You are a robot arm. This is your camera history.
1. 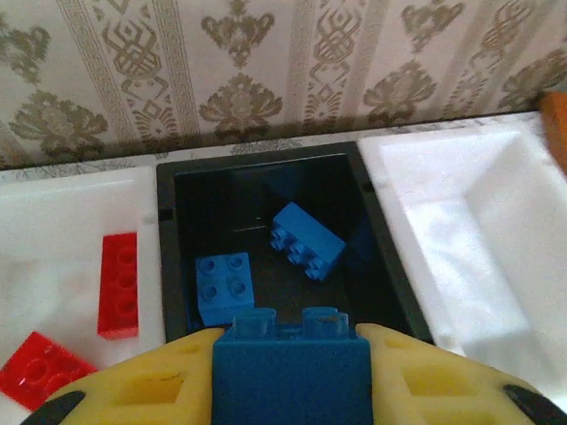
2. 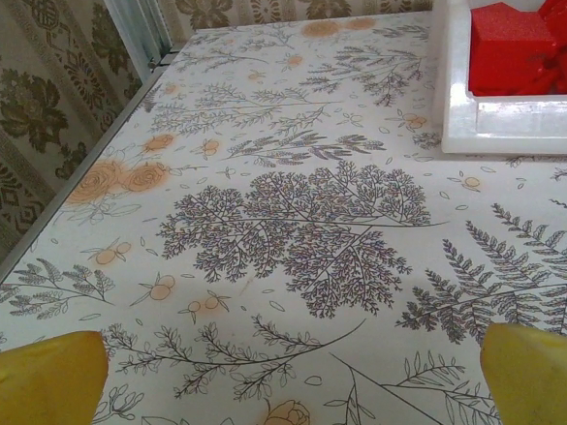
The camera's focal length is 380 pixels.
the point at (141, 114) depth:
13 inches
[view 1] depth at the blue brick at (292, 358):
3 inches
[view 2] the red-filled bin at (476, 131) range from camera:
7 inches
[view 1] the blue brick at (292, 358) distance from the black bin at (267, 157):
6 inches
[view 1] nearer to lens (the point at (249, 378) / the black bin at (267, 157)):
the point at (249, 378)
